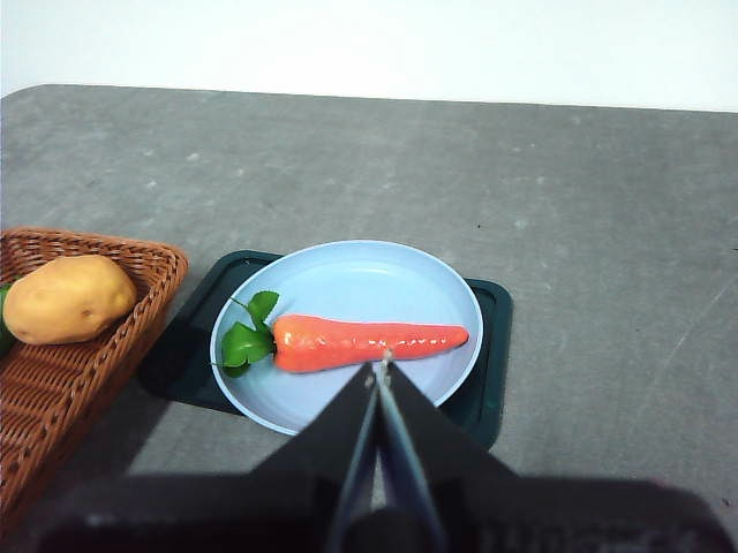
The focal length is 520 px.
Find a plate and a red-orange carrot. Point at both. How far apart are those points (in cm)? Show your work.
Plate: at (367, 281), depth ~ 44.2 cm
Red-orange carrot: at (311, 342), depth ~ 35.4 cm
Offset in the image plane ~ 5.4 cm
Depth offset = 44.2 - 35.4 = 8.8 cm
Straight-line distance = sqrt(offset in the image plane**2 + depth offset**2) = sqrt(5.4**2 + 8.8**2) = 10.3 cm
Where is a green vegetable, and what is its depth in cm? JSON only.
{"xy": [245, 345], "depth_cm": 36.2}
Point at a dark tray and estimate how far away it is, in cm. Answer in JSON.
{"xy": [175, 371], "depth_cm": 39.1}
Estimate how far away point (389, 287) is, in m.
0.435
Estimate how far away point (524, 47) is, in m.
0.673
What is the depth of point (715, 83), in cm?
64.4
